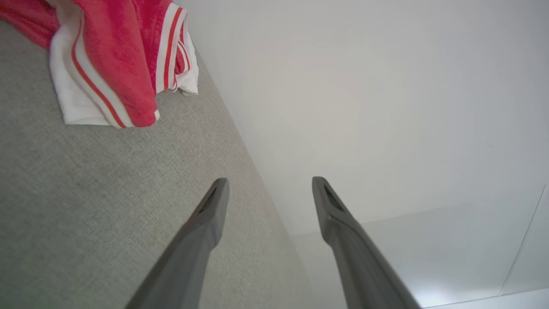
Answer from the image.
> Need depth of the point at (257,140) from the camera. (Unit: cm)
About 60.1 cm from the camera.
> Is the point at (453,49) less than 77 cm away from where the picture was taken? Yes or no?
yes
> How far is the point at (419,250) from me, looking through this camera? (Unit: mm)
852 mm.
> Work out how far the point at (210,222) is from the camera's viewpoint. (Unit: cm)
8.0 cm, roughly.
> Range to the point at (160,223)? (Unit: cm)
The depth is 17.6 cm.
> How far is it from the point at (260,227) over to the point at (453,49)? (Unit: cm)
They're about 55.0 cm apart.
